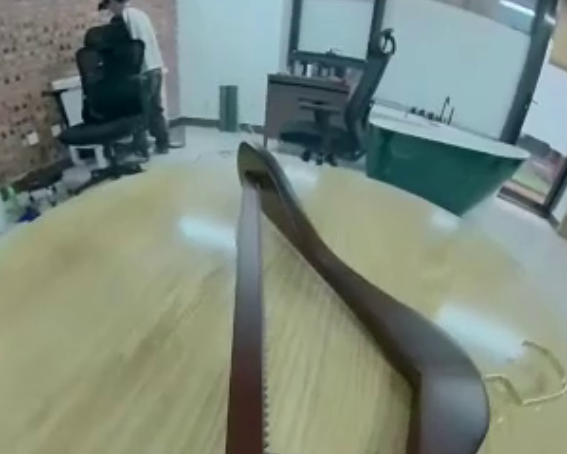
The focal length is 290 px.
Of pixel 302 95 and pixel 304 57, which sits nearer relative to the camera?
pixel 302 95

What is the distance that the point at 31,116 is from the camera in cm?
248.6

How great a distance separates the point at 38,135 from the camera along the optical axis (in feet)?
8.66

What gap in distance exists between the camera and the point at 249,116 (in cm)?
490.1

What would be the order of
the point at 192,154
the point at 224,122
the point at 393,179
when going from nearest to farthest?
1. the point at 393,179
2. the point at 192,154
3. the point at 224,122

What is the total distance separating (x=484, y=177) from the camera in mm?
2479

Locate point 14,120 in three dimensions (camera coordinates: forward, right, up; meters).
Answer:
(2.295, -2.729, 1.318)

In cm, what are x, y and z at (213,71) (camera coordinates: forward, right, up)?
(468.3, -109.2, 265.7)

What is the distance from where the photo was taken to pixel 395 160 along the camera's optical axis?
2.81 metres

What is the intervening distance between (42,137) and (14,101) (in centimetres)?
55.4

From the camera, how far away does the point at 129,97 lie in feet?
8.11

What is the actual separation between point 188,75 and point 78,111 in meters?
2.75

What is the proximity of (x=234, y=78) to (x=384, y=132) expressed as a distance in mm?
3010

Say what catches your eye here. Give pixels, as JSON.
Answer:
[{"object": "worktop", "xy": [57, 354]}]

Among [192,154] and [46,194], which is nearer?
[46,194]

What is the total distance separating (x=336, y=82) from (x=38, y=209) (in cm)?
333.7

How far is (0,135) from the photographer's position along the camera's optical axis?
7.137 feet

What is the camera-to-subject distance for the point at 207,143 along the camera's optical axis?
4.20m
